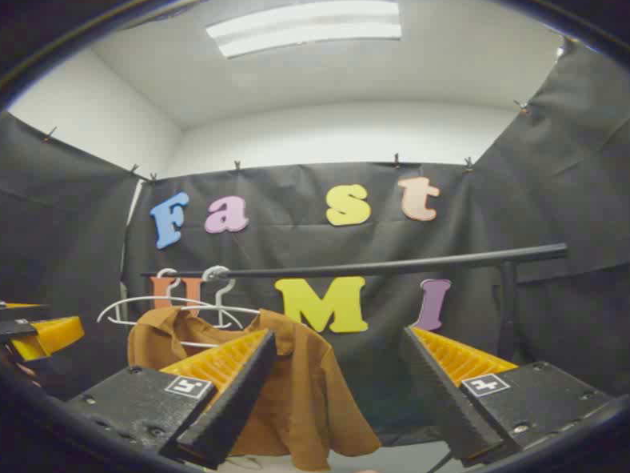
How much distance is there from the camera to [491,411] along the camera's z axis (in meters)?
0.05

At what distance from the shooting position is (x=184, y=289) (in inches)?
43.73

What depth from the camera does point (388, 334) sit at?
0.99 meters

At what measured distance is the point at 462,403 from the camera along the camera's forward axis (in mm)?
60

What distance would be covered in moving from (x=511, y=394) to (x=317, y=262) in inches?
45.50

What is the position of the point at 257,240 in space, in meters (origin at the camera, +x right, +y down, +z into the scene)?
(-0.291, 0.017, 1.326)

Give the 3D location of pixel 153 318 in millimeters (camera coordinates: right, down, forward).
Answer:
(-311, 166, 410)

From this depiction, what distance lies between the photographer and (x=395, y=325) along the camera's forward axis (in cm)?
99.8

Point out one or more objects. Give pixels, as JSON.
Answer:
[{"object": "shirt", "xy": [302, 400]}]

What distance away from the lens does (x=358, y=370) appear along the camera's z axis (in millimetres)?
963

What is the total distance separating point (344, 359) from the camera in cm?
99.1

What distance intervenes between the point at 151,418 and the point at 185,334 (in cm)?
47.8

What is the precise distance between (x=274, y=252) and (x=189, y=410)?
122.6 cm

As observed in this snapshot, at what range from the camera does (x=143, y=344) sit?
37.2 cm
